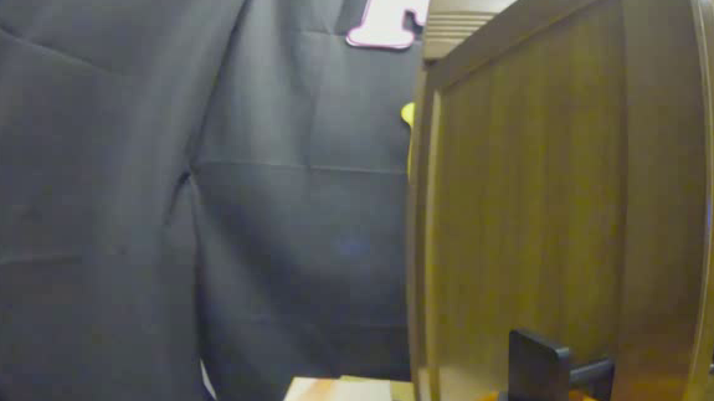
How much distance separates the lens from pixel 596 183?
142 mm

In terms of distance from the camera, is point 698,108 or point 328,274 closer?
point 698,108

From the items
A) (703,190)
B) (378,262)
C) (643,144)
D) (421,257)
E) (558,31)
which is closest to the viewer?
(703,190)

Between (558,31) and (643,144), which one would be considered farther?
(558,31)

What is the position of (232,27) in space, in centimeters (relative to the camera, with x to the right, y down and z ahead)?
(-39.1, -50.5, 96.9)

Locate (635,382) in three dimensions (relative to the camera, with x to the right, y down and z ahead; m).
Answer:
(0.096, 0.081, 0.107)

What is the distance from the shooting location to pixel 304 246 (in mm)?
926

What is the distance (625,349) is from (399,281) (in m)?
0.803

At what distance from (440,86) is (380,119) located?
624mm

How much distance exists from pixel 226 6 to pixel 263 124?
40.4cm

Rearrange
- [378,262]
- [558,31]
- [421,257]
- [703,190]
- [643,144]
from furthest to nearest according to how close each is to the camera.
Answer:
[378,262] > [421,257] > [558,31] > [643,144] > [703,190]

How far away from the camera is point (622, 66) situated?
0.126 m

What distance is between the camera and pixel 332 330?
90.8 cm

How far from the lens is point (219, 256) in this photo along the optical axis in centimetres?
90.7

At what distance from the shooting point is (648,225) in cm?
11.0

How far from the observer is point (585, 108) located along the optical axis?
151mm

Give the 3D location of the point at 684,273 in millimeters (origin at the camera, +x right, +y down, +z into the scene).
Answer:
(101, 28, 92)

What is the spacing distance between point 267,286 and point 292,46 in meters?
0.668

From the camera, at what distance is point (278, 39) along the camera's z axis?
987 millimetres

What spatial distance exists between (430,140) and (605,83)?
0.212 m

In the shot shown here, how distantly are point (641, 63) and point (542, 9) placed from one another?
0.099 metres

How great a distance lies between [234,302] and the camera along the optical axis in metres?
0.898

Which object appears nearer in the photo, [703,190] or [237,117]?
[703,190]
